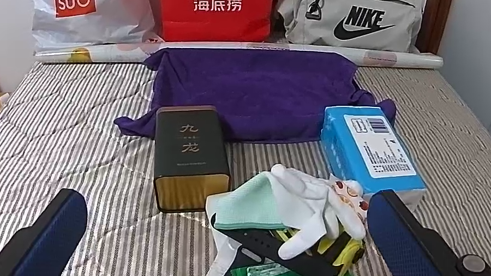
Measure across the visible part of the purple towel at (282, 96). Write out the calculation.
Physical size ≈ 35.0 cm
Endpoints: (152, 92), (374, 99)
Apparent size = sqrt((374 - 152)^2 + (99 - 92)^2) = 222 px
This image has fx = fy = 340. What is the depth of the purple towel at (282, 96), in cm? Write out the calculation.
Depth = focal length * physical size / apparent size = 340 * 35.0 / 222 = 53.6 cm
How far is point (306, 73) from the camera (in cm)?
61.2
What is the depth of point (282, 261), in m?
0.281
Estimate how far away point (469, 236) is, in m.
0.325
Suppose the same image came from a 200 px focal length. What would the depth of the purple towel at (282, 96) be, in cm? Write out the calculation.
Depth = focal length * physical size / apparent size = 200 * 35.0 / 222 = 31.5 cm
